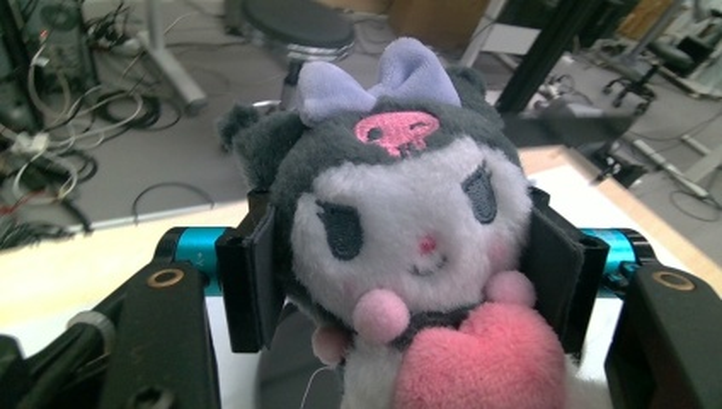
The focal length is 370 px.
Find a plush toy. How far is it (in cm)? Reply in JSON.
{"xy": [387, 167], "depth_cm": 8.2}
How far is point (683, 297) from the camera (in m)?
0.062
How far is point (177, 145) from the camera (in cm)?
128.0
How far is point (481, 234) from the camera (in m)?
0.081
